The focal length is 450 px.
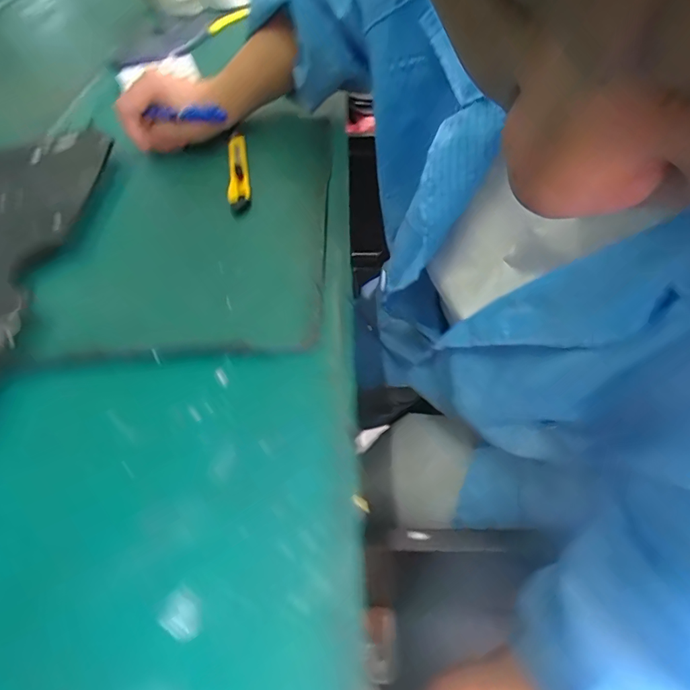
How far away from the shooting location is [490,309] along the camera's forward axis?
290 mm

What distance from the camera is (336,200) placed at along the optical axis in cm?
38.3

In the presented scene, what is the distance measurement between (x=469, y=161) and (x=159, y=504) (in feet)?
0.866

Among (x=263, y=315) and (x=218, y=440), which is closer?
(x=218, y=440)

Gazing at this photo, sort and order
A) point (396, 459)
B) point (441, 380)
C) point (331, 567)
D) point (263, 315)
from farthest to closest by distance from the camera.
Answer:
point (396, 459)
point (441, 380)
point (263, 315)
point (331, 567)

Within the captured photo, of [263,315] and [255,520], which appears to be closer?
[255,520]

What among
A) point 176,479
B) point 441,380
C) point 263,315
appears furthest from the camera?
point 441,380

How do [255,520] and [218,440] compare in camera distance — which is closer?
[255,520]

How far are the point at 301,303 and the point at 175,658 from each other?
214mm

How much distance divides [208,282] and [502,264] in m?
0.220

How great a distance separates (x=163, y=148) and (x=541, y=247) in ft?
1.298

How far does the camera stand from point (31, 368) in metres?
0.296

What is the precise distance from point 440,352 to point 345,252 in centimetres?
10.8

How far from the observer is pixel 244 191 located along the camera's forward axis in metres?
0.399

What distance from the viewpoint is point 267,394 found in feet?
0.902

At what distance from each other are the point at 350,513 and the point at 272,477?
4.7 centimetres

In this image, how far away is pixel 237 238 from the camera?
381 mm

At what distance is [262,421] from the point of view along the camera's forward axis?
0.265 meters

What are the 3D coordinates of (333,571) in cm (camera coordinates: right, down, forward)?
(-0.5, 10.5, 20.6)

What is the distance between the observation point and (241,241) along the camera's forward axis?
376mm

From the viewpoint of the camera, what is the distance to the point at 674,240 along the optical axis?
171 millimetres

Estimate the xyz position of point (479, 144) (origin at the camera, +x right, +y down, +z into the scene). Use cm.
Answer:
(7.8, -11.6, 25.8)

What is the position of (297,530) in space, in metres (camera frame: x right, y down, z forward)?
(-0.023, 0.092, 0.220)
